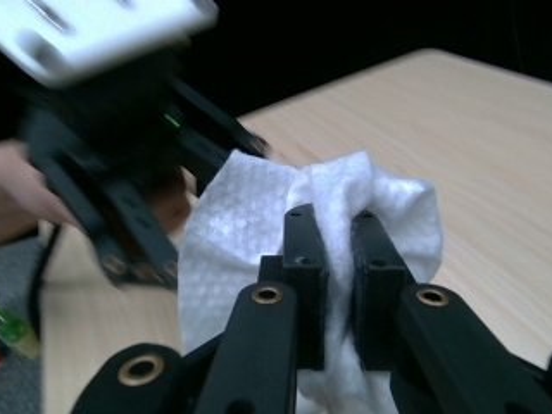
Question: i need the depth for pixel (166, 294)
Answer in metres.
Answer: Approximately 0.301 m.

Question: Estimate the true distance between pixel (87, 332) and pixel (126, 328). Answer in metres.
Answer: Approximately 0.031 m.

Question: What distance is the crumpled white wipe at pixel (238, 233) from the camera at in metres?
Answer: Approximately 0.108 m.

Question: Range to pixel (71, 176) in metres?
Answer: Approximately 0.151 m.

